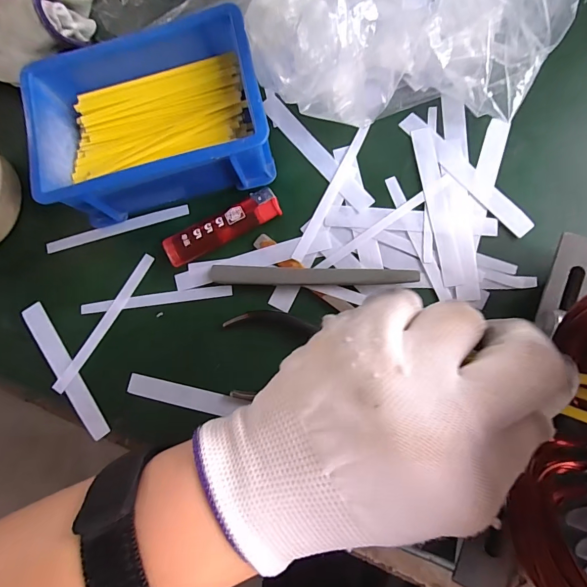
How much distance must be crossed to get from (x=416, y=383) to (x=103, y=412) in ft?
0.703

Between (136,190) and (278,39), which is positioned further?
(136,190)

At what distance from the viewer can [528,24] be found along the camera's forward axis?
8.80 inches

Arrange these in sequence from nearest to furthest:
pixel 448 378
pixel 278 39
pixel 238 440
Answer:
pixel 448 378
pixel 238 440
pixel 278 39

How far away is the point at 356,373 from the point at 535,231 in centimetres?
18.9

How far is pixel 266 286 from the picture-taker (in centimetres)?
24.8

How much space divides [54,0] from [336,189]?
237 millimetres

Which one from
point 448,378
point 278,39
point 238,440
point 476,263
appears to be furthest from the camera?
point 476,263

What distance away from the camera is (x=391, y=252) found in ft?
0.802

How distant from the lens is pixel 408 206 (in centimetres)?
24.7

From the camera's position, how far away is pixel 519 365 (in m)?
0.109

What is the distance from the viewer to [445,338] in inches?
4.76

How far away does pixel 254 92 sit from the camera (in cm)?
21.4

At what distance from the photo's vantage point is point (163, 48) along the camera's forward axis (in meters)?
0.244

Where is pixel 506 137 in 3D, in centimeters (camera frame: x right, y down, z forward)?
(14.0, -10.2, 24.9)

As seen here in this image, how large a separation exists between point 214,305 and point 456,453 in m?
0.182

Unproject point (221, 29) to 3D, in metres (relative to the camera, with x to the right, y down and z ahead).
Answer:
(-0.044, -0.163, 0.232)

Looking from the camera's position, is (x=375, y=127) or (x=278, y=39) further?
(x=375, y=127)

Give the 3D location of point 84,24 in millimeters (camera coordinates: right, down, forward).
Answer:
(-153, -196, 272)

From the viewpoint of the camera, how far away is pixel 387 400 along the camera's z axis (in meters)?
0.109

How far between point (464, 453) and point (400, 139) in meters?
0.216

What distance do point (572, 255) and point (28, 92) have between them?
0.335 m

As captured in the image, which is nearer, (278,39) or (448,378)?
(448,378)
